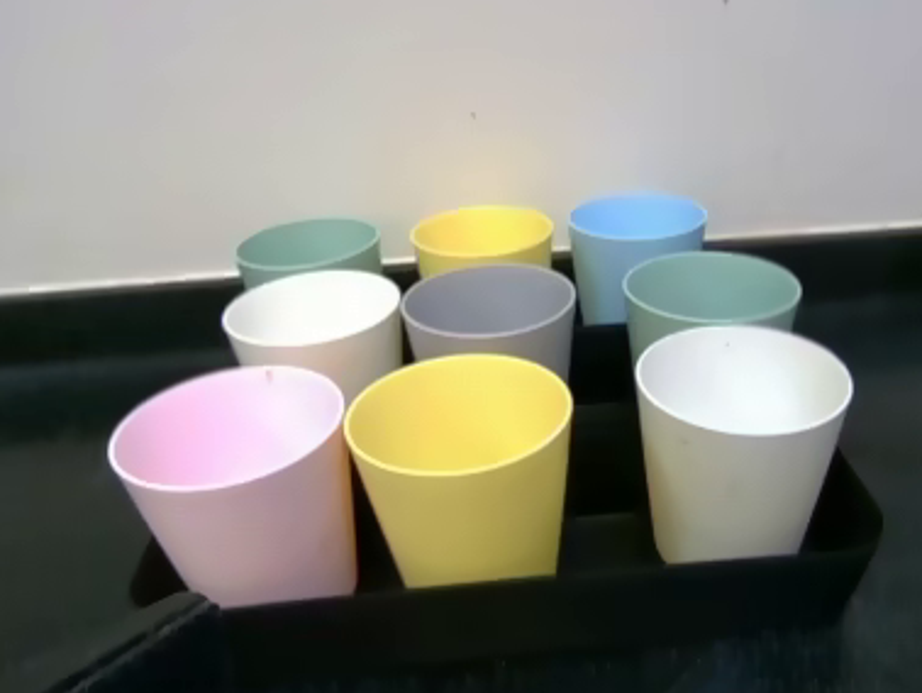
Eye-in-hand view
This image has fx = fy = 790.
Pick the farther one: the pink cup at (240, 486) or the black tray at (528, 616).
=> The black tray
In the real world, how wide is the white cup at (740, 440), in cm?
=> 6.4 centimeters
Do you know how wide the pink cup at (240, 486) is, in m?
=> 0.064 meters
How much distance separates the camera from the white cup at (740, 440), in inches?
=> 9.5 inches
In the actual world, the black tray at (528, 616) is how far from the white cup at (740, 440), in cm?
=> 9.3 centimeters
